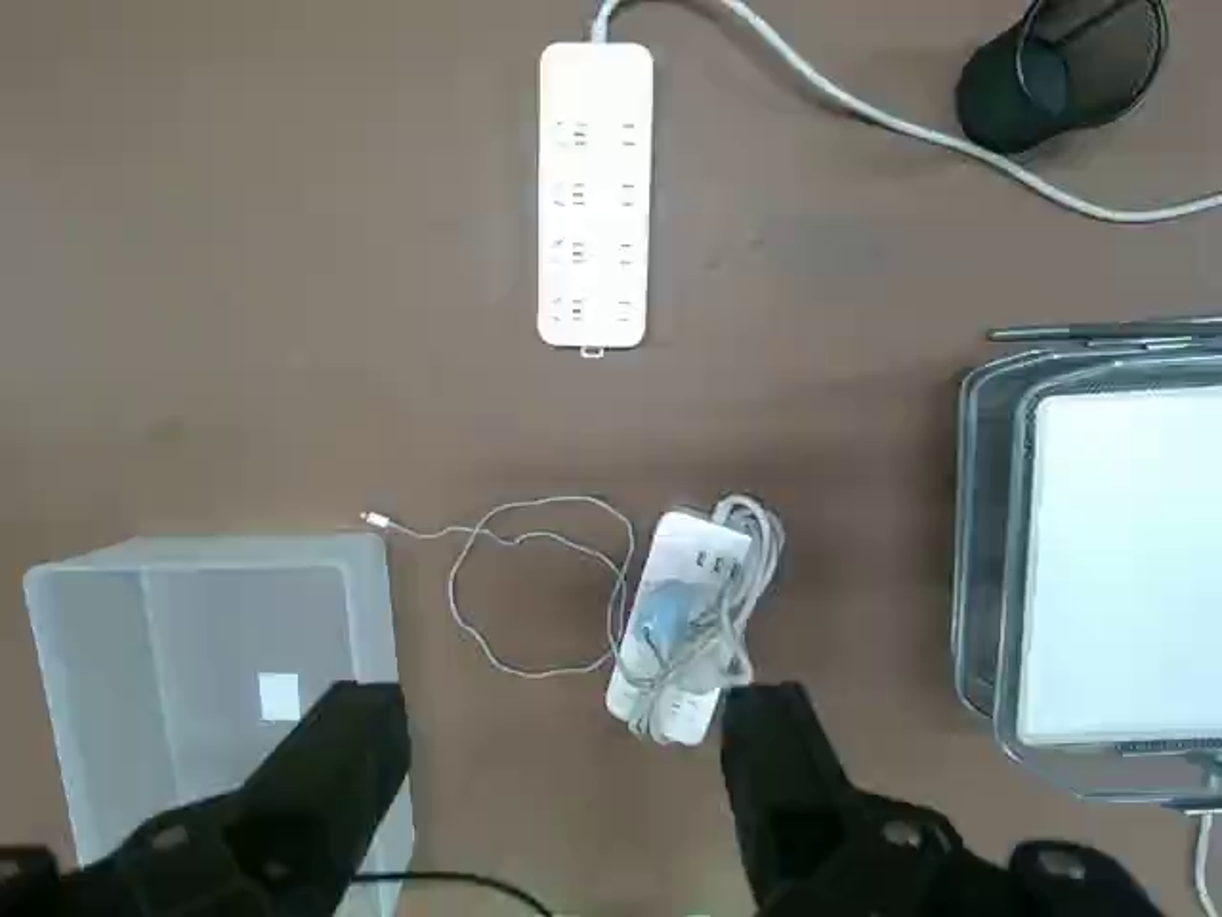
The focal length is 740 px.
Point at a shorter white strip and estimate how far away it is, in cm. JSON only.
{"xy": [686, 619], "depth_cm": 57.0}
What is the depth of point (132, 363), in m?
0.59
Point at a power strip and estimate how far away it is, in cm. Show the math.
Location: (596, 197)
Endpoints: (539, 198), (650, 200)
Size in pixels = sqrt((650 - 539)^2 + (200 - 198)^2) = 111 px
Physical size ≈ 8.0 cm
Depth = focal length * physical size / size in pixels = 740 * 8.0 / 111 = 53.3 cm
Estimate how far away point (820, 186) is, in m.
0.55
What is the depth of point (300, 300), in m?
0.58
